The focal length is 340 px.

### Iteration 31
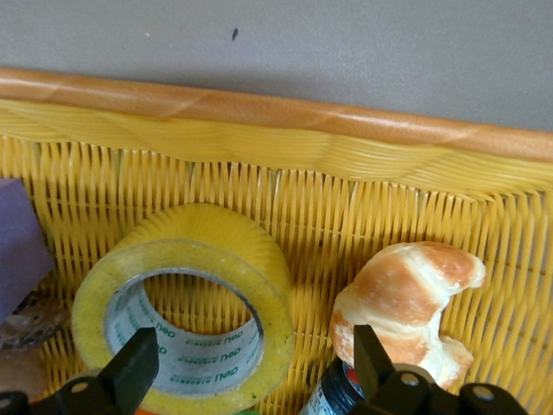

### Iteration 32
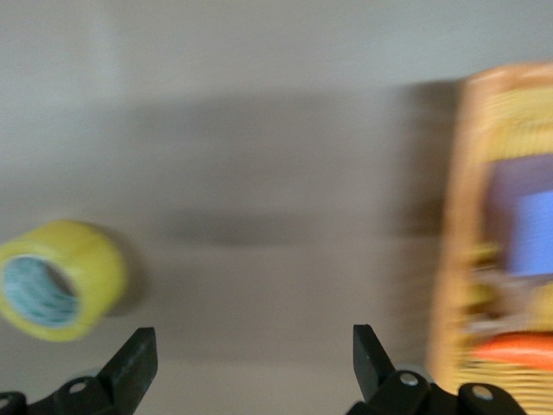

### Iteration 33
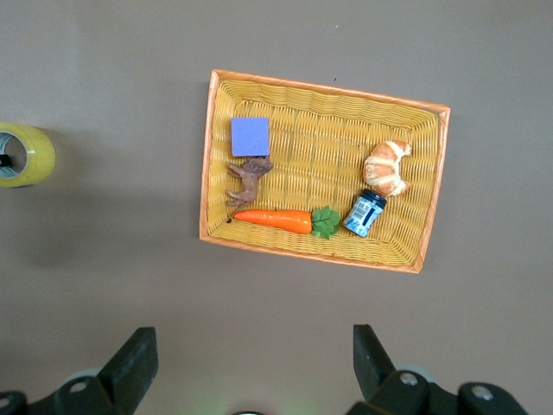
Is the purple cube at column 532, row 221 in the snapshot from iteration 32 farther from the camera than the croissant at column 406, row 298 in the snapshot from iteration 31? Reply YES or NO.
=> YES
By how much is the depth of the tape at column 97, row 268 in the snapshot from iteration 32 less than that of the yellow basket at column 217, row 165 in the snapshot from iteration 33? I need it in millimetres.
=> 250 millimeters
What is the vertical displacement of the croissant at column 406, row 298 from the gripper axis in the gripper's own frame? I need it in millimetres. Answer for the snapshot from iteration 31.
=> 13 millimeters up
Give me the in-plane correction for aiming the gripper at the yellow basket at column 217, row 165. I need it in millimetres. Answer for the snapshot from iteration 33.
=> 90 millimeters to the left, 86 millimeters up
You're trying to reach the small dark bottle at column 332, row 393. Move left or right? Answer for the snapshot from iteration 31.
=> right
